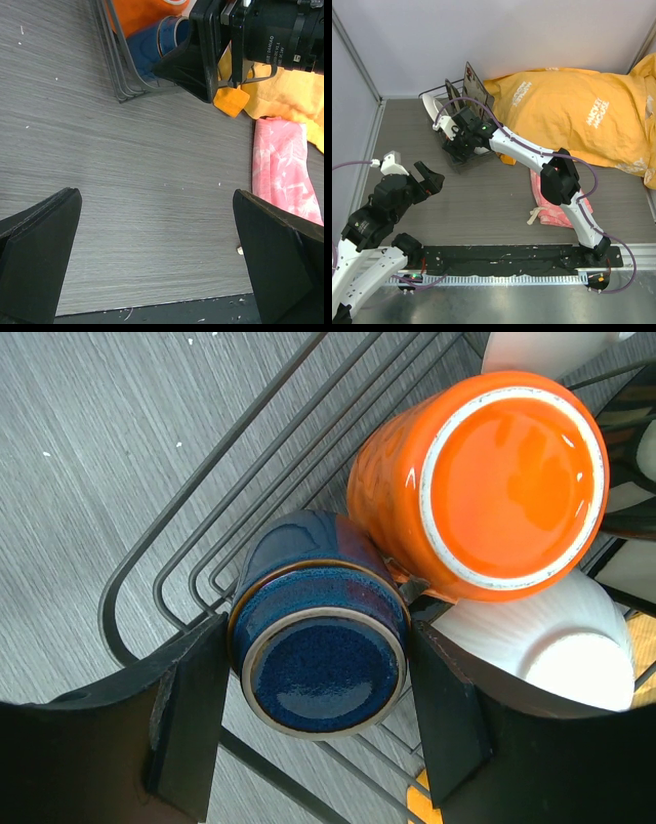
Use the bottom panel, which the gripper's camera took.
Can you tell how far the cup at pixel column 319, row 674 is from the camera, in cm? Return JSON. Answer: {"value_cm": 12.1}
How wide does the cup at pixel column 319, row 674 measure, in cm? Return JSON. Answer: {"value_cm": 5.8}
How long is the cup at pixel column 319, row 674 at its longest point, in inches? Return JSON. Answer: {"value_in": 3.5}
